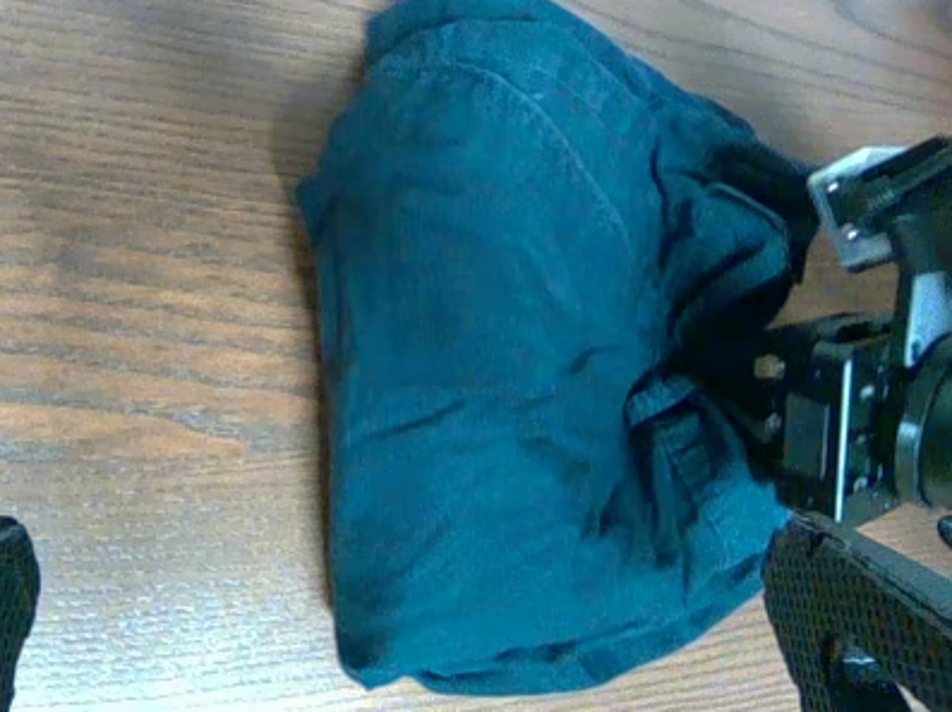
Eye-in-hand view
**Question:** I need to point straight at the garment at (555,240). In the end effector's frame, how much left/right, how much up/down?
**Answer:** right 0.062 metres, then down 0.054 metres

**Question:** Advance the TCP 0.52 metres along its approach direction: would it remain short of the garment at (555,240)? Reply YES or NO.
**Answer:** NO

